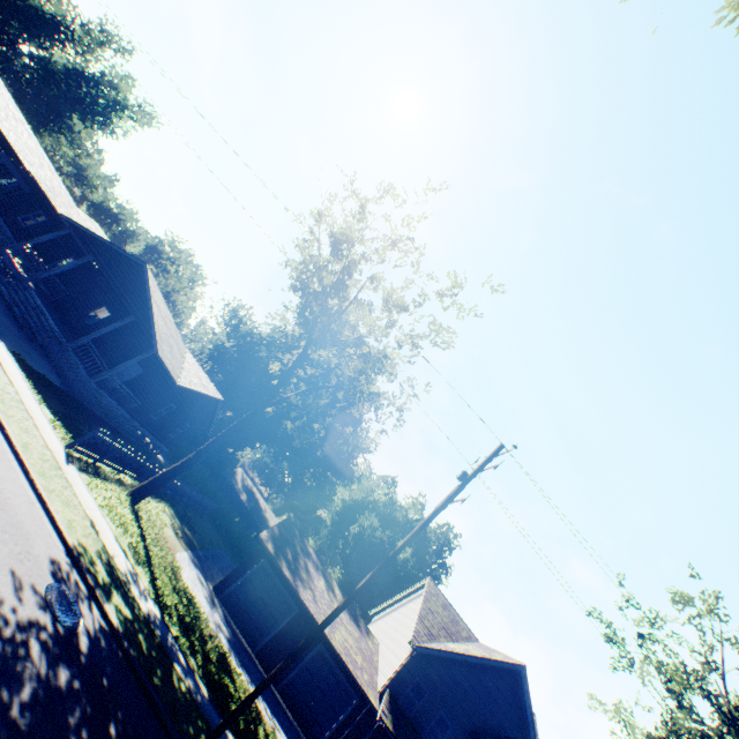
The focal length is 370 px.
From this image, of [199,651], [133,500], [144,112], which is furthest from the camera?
[144,112]

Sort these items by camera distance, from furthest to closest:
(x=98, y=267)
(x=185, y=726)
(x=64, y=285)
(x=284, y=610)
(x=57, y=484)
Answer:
(x=64, y=285) → (x=98, y=267) → (x=284, y=610) → (x=57, y=484) → (x=185, y=726)

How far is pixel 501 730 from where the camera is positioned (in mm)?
20781

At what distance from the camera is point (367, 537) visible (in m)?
54.1

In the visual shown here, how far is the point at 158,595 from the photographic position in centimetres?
1283

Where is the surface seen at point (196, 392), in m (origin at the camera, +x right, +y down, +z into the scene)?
(-12.30, 1.60, 26.33)

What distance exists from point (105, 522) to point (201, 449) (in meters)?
6.37

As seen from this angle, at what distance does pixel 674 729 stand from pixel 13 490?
1127 inches

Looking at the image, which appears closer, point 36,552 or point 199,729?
point 36,552

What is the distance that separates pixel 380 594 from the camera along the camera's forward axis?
53094mm

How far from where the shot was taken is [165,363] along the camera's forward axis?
21031 millimetres

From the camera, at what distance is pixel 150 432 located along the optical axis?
90.9 feet

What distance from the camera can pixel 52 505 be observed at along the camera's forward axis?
31.9 ft

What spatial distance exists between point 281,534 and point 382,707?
10.5 m

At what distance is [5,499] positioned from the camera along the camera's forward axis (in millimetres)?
8211

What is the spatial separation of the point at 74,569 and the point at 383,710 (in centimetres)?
1826

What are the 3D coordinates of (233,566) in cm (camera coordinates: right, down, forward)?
(-1224, 1777, 3334)

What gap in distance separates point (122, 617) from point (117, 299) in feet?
77.7

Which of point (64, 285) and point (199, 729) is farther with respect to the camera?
point (64, 285)

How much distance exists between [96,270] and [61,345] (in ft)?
33.8

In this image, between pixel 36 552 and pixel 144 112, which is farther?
pixel 144 112

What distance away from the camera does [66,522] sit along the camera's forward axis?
9.83 m

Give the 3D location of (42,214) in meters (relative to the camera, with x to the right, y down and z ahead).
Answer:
(-26.70, -12.67, 30.14)
